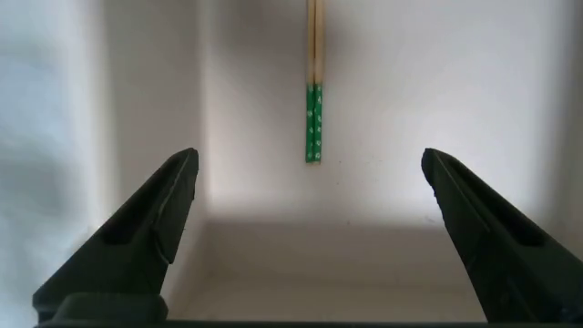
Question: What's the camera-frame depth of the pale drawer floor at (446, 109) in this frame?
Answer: About 10.8 inches from the camera.

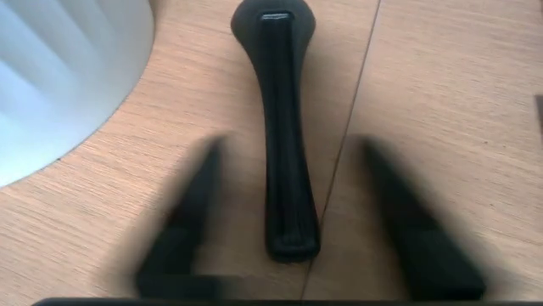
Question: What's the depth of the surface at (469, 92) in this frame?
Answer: About 5.4 inches from the camera.

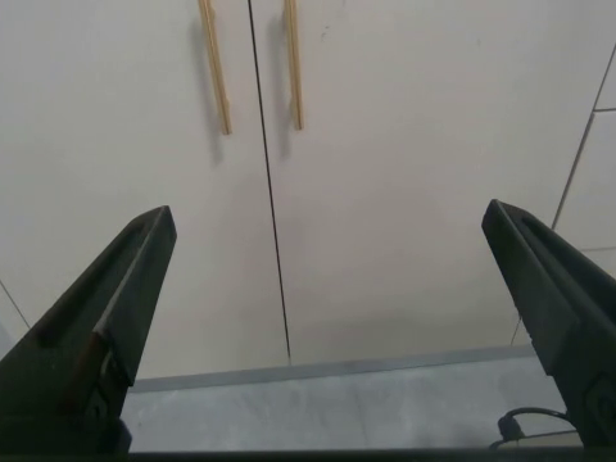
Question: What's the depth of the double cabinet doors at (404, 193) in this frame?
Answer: About 20.9 inches from the camera.

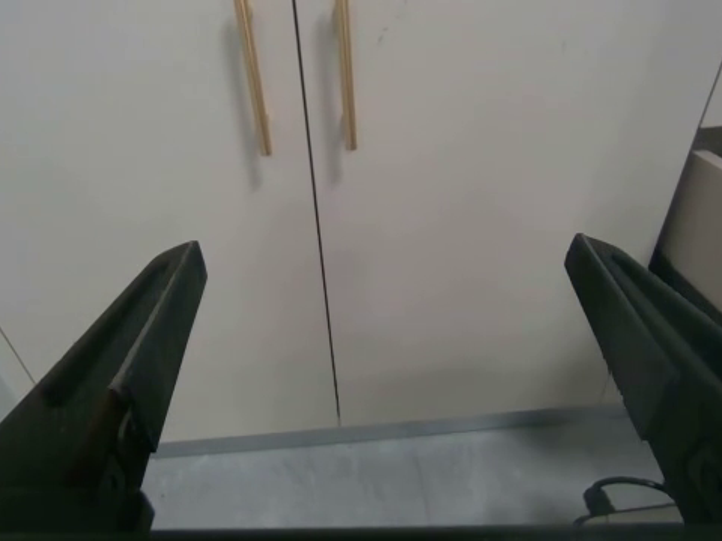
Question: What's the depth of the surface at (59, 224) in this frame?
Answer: About 19.1 inches from the camera.

